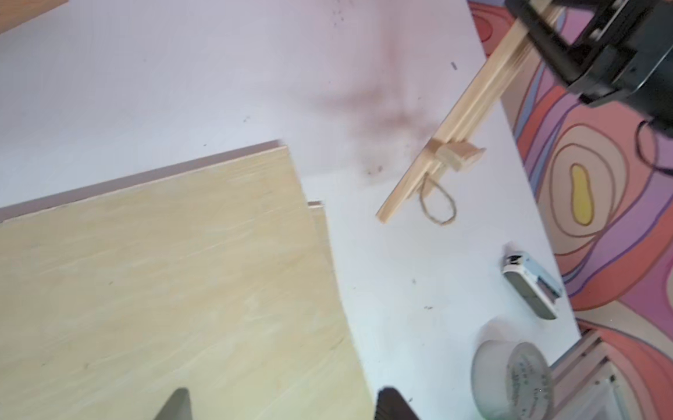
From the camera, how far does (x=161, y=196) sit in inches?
12.62

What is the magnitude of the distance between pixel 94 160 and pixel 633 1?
1.327 ft

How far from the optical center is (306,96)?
45.7 cm

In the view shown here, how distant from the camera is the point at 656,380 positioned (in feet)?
2.21

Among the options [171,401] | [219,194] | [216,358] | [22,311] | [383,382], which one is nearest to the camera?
[171,401]

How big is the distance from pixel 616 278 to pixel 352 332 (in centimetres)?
48.4

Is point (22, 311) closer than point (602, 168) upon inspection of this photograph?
Yes

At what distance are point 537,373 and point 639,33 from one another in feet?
1.31

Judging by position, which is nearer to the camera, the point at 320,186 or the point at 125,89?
the point at 125,89

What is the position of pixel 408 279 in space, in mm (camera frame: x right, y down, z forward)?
(82, 78, 494)

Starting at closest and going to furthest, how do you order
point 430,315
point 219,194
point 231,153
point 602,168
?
point 219,194 < point 231,153 < point 430,315 < point 602,168

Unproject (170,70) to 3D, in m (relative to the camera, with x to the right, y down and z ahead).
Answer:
(-0.165, -0.130, 0.362)

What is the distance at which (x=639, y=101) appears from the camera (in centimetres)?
29.6

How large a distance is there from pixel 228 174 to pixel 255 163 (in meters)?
0.03

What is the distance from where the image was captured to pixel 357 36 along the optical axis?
1.729 feet

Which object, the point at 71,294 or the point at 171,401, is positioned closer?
the point at 171,401

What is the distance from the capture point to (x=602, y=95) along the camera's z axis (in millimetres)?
304

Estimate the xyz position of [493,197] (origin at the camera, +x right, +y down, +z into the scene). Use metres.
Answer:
(0.232, -0.020, 0.631)

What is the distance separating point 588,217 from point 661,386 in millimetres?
252

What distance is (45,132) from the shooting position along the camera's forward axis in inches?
11.36

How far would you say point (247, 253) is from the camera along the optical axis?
1.178 ft

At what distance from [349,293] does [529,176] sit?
470 millimetres

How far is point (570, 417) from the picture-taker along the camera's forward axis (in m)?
0.63
